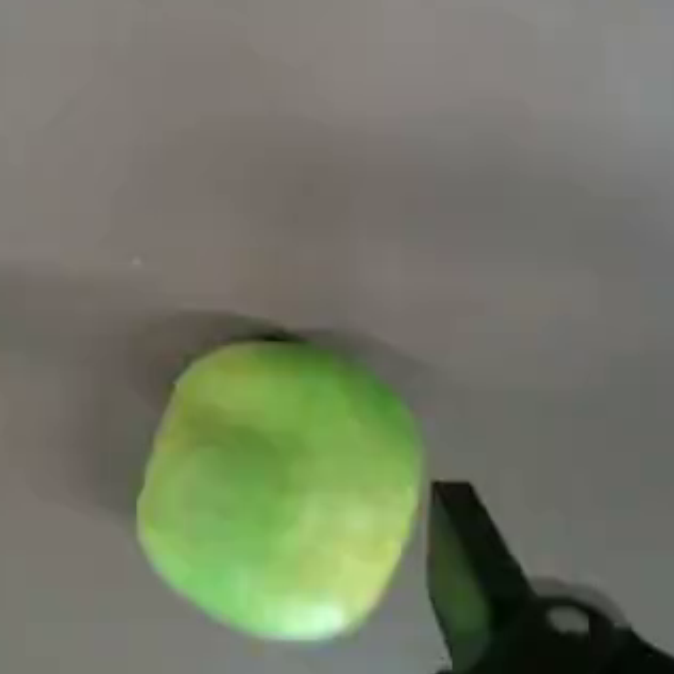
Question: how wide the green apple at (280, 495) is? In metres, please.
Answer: 0.070 m

